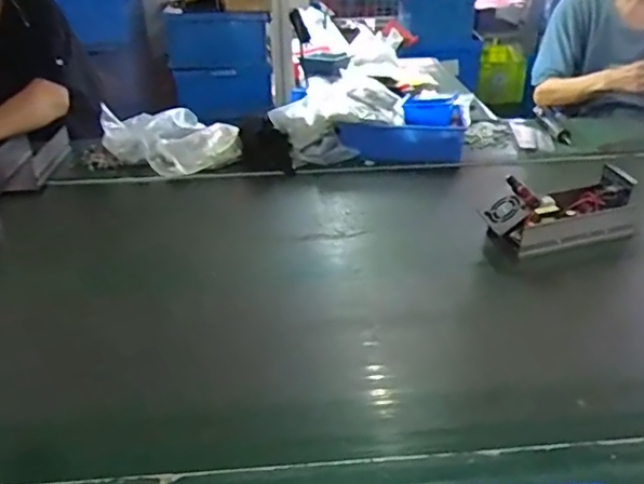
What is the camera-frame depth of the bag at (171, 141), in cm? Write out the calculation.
Edge pixels: (101, 140), (241, 146)
Physical size parallel to the image plane: about 33.4 cm
Size in pixels = sqrt((241 - 101)^2 + (146 - 140)^2) = 140 px
Focal length: about 610 px
Depth = focal length * physical size / size in pixels = 610 * 33.4 / 140 = 145.5 cm
